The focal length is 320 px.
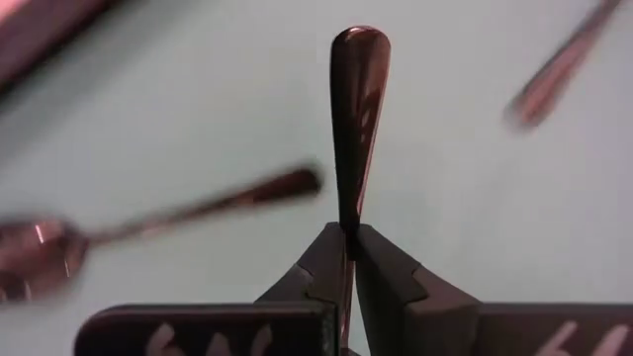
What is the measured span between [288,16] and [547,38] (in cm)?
12.8

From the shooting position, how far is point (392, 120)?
156 millimetres

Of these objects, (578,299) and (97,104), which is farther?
(578,299)

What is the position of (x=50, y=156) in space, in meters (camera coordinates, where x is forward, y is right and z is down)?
(0.147, -0.125, -0.011)

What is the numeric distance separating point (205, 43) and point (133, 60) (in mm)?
34

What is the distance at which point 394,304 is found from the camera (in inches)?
2.45

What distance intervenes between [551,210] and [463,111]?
71mm

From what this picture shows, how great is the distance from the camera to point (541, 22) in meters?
0.156

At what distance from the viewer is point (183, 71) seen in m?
0.148

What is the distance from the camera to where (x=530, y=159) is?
0.163 meters

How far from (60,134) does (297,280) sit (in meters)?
0.147

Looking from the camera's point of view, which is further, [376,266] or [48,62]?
[48,62]

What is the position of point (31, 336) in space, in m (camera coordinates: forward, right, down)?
(0.154, -0.140, 0.075)

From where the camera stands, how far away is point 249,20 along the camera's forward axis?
0.148 m

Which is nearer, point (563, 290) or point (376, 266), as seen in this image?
point (376, 266)

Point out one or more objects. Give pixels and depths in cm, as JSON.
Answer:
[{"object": "dark spoon", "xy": [356, 119], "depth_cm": 8.3}]

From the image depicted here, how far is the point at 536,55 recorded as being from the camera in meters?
0.158

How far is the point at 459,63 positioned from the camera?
156mm
